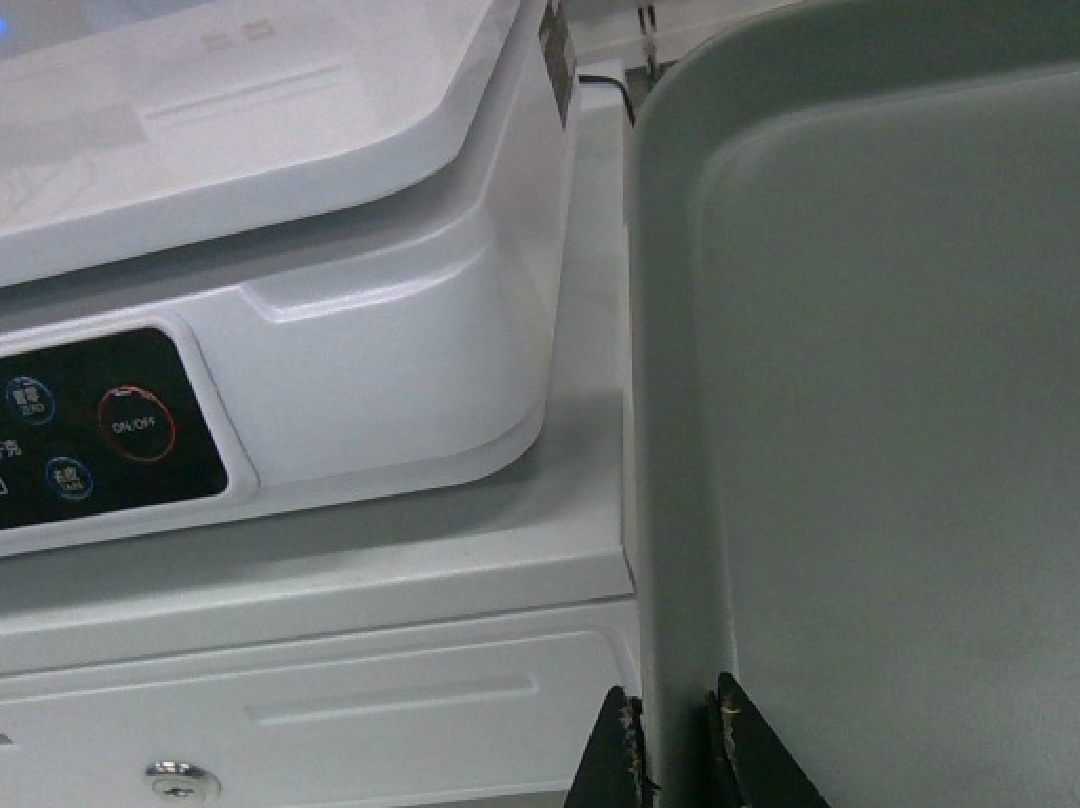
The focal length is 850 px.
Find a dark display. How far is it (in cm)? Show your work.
Position in the image: (81, 430)
Opposite edges: (35, 351), (63, 518)
Span in the image = sqrt((63 - 35)^2 + (518 - 351)^2) = 169 px
Physical span: about 3.8 cm
Depth = focal length * physical span / span in the image = 850 * 3.8 / 169 = 19.1 cm
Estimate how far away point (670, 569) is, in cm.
10.9
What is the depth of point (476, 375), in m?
0.179
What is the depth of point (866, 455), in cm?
11.9
